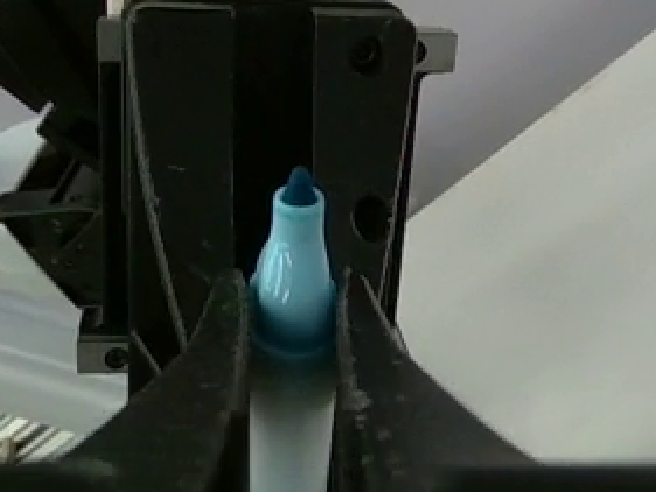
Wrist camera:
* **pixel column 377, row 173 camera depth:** 185 mm
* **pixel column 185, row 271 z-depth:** 177 mm
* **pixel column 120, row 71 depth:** 190 mm
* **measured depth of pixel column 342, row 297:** 138 mm
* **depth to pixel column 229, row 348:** 112 mm
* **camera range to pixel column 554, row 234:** 619 mm
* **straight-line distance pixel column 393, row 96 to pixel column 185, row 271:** 55 mm
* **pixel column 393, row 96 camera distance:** 185 mm
